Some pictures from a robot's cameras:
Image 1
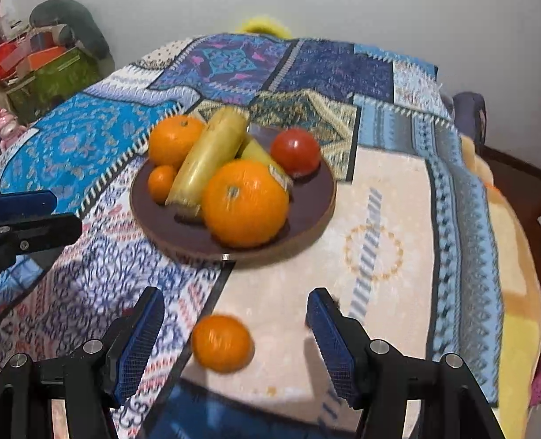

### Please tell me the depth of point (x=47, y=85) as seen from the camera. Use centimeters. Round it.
About 90cm

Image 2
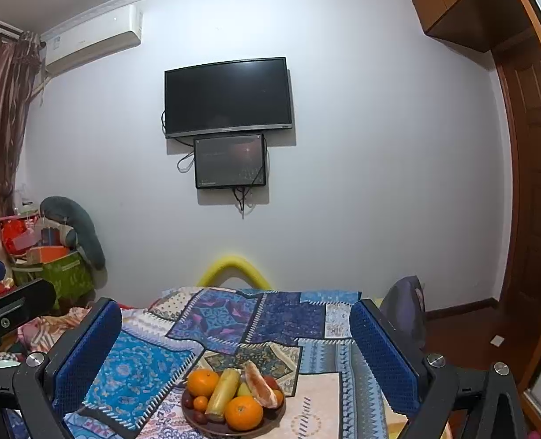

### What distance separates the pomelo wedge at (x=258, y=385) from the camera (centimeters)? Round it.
About 41cm

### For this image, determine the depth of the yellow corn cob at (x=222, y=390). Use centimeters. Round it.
About 41cm

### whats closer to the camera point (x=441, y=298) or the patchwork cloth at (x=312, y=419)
The patchwork cloth at (x=312, y=419)

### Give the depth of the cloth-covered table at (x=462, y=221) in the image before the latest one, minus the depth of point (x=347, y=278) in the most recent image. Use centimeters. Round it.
-136cm

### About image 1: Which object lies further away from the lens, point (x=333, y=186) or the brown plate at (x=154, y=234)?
Point (x=333, y=186)

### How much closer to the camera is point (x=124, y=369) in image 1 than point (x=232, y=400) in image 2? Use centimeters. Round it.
32cm

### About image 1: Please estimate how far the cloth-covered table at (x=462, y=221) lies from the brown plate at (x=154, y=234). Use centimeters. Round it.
About 30cm

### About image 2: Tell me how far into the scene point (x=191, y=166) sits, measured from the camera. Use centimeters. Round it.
About 152cm

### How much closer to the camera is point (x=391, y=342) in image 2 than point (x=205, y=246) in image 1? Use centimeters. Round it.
11cm

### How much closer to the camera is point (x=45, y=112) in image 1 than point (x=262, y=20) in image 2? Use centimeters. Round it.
39cm

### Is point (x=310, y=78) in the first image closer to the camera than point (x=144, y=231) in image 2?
Yes

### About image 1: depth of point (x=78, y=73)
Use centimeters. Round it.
About 108cm

